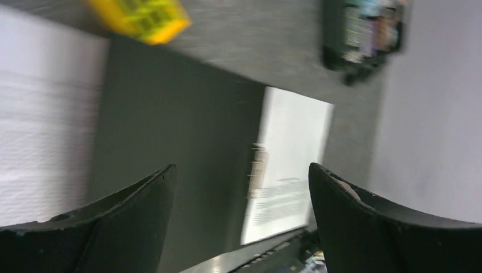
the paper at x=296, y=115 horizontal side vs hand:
Right
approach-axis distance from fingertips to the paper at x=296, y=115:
27.0 centimeters
